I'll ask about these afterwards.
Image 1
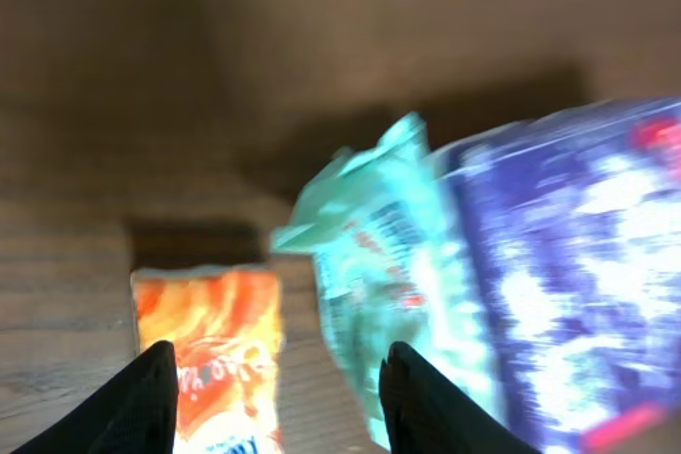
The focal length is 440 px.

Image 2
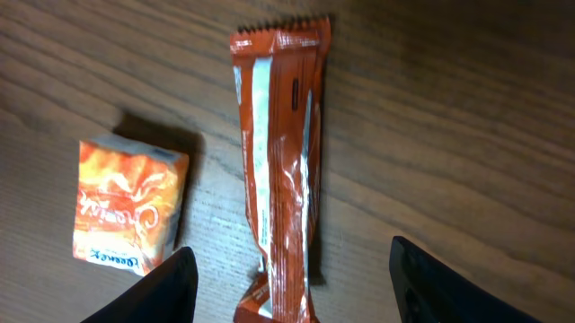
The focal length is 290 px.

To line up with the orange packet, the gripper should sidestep left.
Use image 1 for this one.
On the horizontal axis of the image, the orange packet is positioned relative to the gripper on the left.
